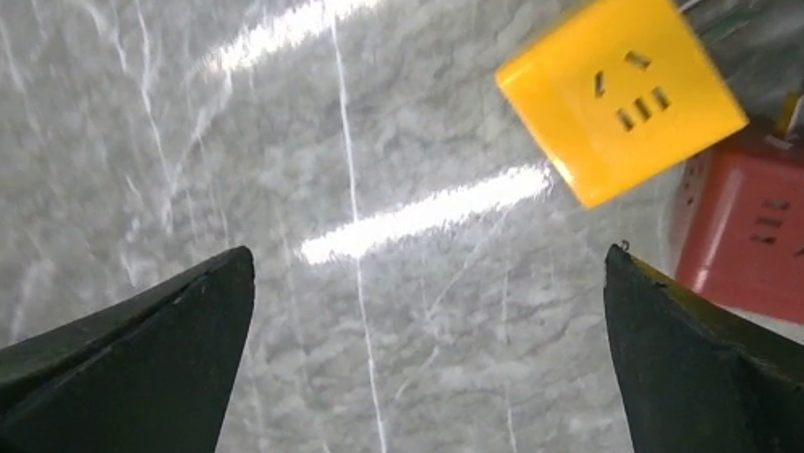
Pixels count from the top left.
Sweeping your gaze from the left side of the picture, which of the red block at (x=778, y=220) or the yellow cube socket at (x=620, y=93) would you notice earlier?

The yellow cube socket

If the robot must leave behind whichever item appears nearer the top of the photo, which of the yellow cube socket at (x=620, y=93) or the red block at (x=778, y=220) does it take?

The red block

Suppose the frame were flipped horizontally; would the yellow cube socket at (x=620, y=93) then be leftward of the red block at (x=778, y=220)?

No

